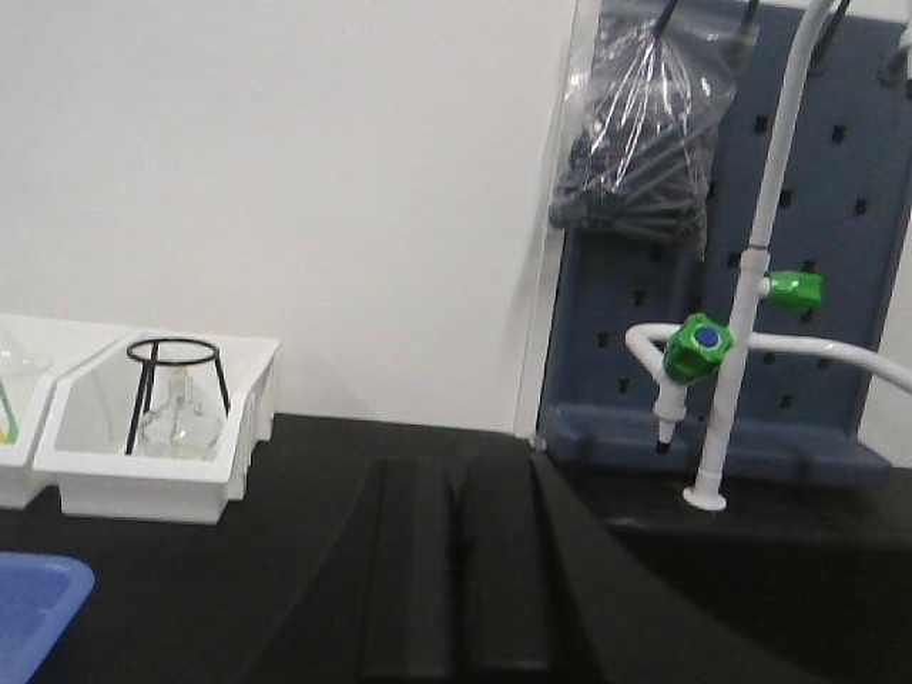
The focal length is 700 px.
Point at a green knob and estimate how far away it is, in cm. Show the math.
Position in the image: (694, 349)
Edges: (675, 380), (714, 322)
Size in the image = √((714 - 675)² + (380 - 322)²) = 70 px
True size ≈ 5.4 cm
Depth = focal length · true size / size in the image = 700 · 5.4 / 70 = 54.0 cm
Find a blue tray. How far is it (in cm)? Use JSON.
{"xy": [43, 587], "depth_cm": 48.2}
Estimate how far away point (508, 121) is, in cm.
80.8
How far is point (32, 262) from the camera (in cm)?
81.7
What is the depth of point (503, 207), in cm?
83.0
